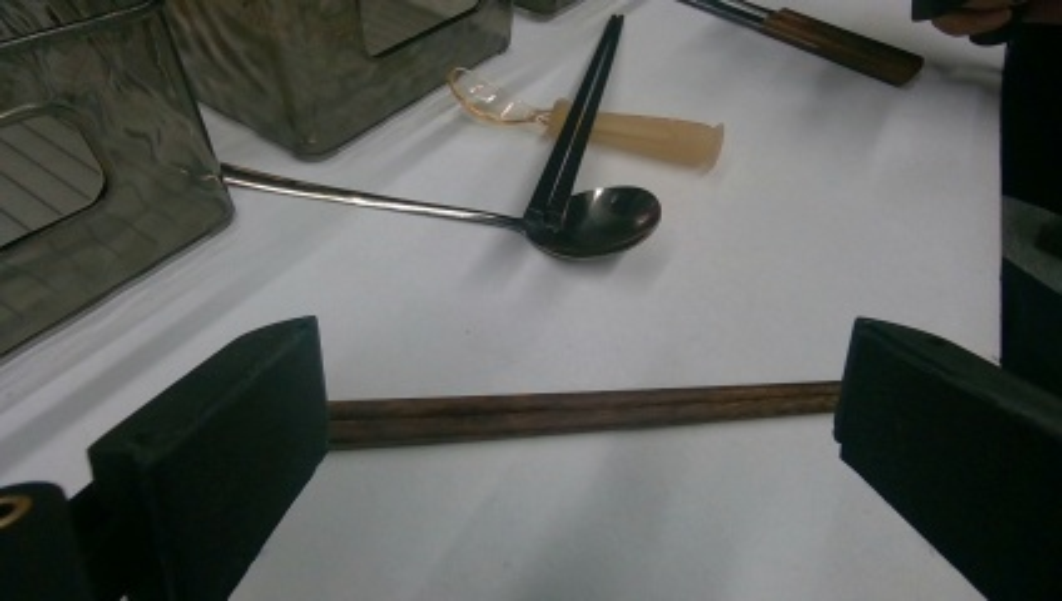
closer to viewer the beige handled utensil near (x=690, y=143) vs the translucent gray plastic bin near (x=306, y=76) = the translucent gray plastic bin
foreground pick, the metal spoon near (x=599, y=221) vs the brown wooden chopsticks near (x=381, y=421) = the brown wooden chopsticks
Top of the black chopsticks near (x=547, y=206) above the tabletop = 0.028 meters
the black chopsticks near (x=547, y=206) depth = 0.181 meters
